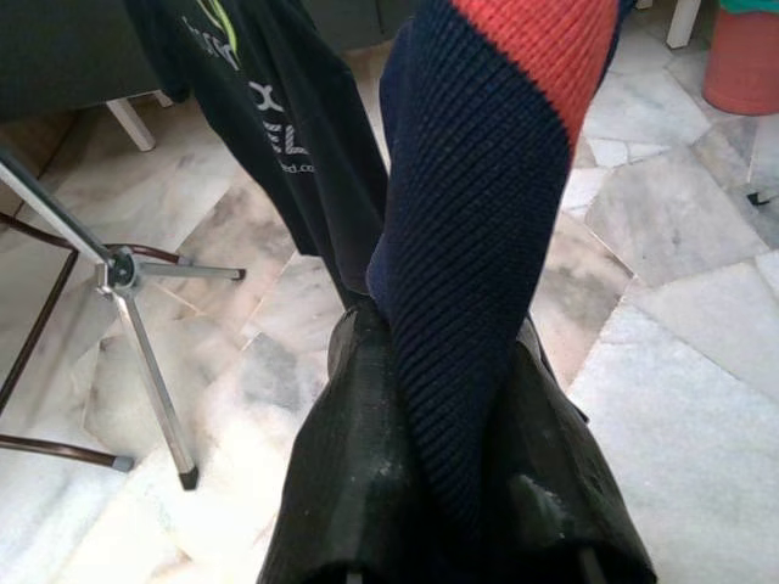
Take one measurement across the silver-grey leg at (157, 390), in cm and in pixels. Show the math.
Physical span ≈ 33.3 cm
Opposite edges: (122, 296), (194, 489)
Span in pixels = sqrt((194 - 122)^2 + (489 - 296)^2) = 206 px
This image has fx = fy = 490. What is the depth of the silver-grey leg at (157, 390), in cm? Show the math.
Distance = focal length * physical span / span in pixels = 490 * 33.3 / 206 = 79.2 cm
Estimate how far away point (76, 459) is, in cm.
79.5
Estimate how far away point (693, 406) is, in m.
0.73
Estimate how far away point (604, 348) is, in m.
0.81
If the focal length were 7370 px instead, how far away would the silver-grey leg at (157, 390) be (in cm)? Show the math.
Distance = focal length * physical span / span in pixels = 7370 * 33.3 / 206 = 1191.4 cm
